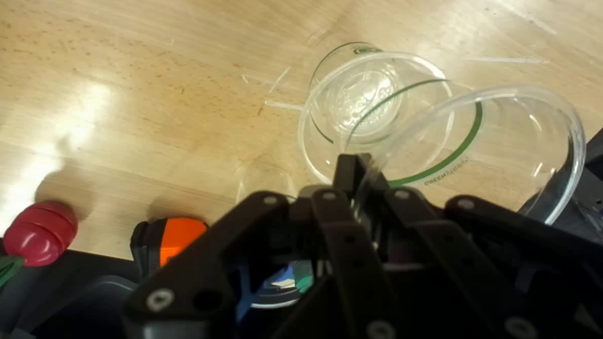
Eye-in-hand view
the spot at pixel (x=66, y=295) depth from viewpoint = 91.6 cm
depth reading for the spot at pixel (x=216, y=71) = 29.2 cm
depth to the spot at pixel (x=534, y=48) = 30.7 cm
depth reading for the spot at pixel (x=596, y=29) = 30.2 cm
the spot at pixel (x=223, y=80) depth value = 29.6 cm
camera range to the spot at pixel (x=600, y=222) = 117.5 cm
